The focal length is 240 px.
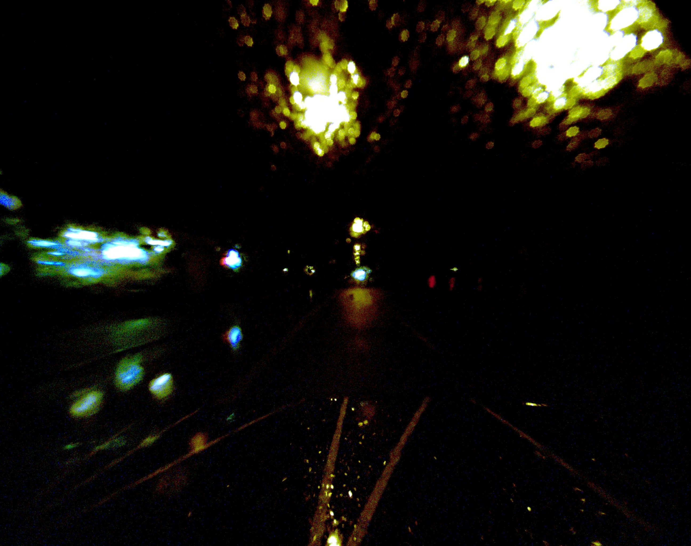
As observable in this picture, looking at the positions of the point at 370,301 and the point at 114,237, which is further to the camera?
the point at 370,301

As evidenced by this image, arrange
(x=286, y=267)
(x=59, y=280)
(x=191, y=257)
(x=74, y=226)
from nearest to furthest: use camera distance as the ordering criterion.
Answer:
1. (x=74, y=226)
2. (x=59, y=280)
3. (x=191, y=257)
4. (x=286, y=267)

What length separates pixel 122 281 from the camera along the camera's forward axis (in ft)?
33.4

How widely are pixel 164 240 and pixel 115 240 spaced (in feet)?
6.37

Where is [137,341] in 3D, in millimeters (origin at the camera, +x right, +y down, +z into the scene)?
(-5388, 1694, 6250)

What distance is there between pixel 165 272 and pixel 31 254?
5.97m

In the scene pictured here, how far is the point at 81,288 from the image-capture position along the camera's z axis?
944cm

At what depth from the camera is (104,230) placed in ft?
27.5

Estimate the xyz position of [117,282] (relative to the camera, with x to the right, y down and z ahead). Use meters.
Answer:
(-9.62, 0.29, 10.18)

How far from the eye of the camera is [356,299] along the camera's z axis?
536 inches

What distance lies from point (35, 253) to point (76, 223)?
2323 millimetres

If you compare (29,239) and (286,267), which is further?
(286,267)

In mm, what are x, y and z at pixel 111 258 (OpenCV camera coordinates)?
(-9833, -712, 10124)

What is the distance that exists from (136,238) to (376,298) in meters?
11.0

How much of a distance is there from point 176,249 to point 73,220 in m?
4.74

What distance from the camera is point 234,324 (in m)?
9.21

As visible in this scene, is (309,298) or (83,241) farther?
(309,298)

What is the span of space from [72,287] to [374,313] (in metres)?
12.1

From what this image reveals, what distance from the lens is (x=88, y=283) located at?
997 cm

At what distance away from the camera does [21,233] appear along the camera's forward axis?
6100mm

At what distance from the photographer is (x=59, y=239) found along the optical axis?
9256 mm

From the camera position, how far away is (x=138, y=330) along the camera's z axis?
7.33 m

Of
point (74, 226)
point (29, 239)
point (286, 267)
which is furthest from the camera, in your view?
point (286, 267)
